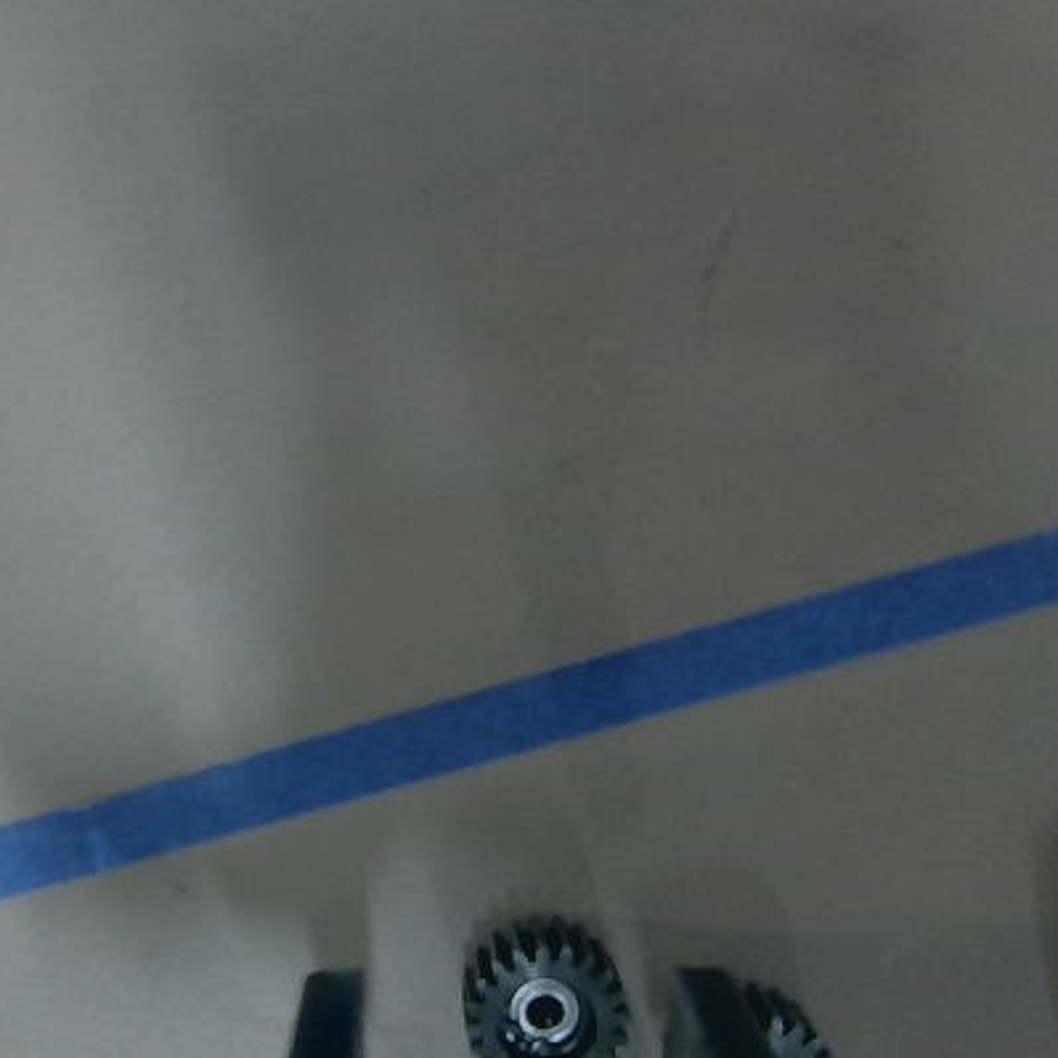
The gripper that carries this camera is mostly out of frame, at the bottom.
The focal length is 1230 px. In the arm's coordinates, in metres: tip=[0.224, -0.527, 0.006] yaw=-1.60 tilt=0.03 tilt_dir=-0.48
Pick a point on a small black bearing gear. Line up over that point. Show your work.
Small black bearing gear: pixel (547, 1014)
Spot straight below the gripper: (511, 1016)
Offset right in the picture ≈ 0.005 m
Offset up in the picture ≈ 0.000 m
Picture right, in the arm's axes = (cos(yaw), sin(yaw)) = (cos(-1.60), sin(-1.60)) = (-0.029, -1.000)
Picture up, in the arm's axes = (-sin(yaw), cos(yaw)) = (1.000, -0.029)
Move = offset right × picture right + offset up × picture up = 0.005 × (-0.029, -1.000) + 0.000 × (1.000, -0.029) = (0.000, -0.005) m
Goal = tip + move = (0.224, -0.527) + (0.000, -0.005) = (0.224, -0.532) m
Length of the move = √(0.000² + (-0.005)²) = 0.005 m
Lined up to begin with (within 0.02 m)? 0.005 < 0.02, so yes
